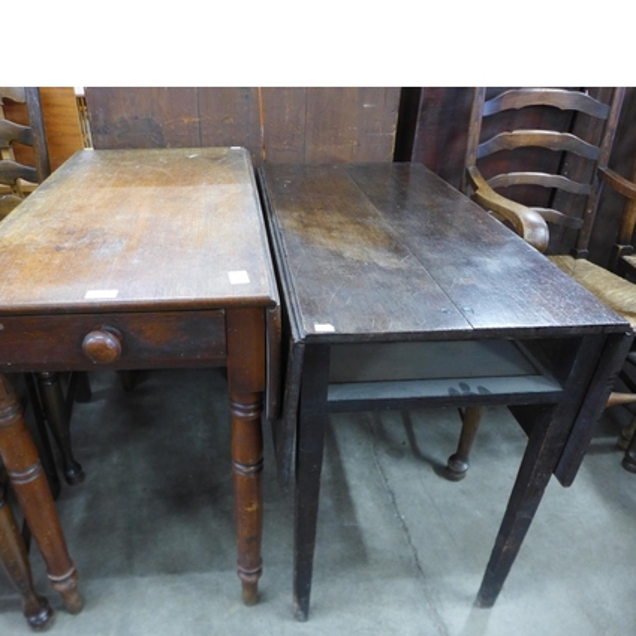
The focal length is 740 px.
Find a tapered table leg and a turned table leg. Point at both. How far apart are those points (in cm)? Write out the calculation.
Tapered table leg: pixel (309, 475), depth ≈ 162.4 cm
Turned table leg: pixel (247, 437), depth ≈ 161.9 cm
Difference across the image ≈ 15.7 cm
Depth difference = 162.4 - 161.9 = 0.5 cm
Distance = sqrt(difference across the image^2 + depth difference^2) = sqrt(15.7^2 + 0.5^2) = 15.7 cm
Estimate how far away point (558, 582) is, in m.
2.025
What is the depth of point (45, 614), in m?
1.883
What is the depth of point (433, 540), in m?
2.153
